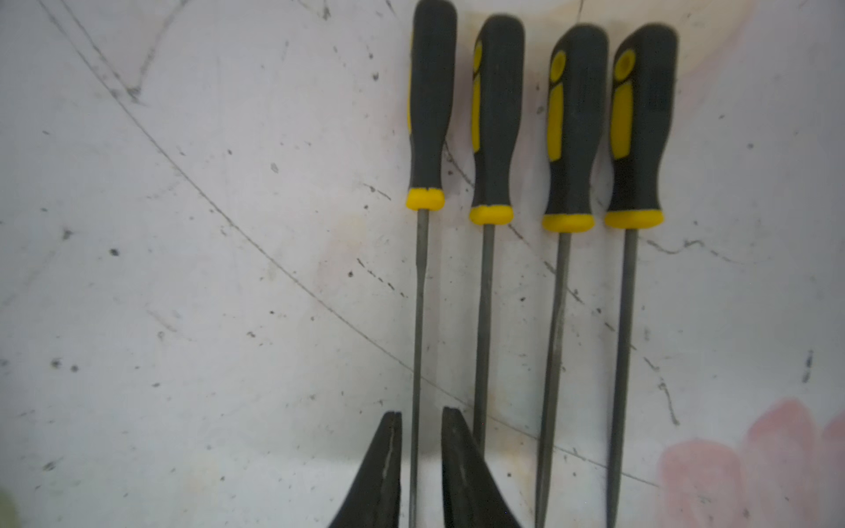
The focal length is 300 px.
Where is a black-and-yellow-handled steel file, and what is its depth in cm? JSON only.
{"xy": [647, 56], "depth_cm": 9.5}
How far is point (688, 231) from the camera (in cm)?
11.5
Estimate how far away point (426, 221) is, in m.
0.103
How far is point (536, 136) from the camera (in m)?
0.112
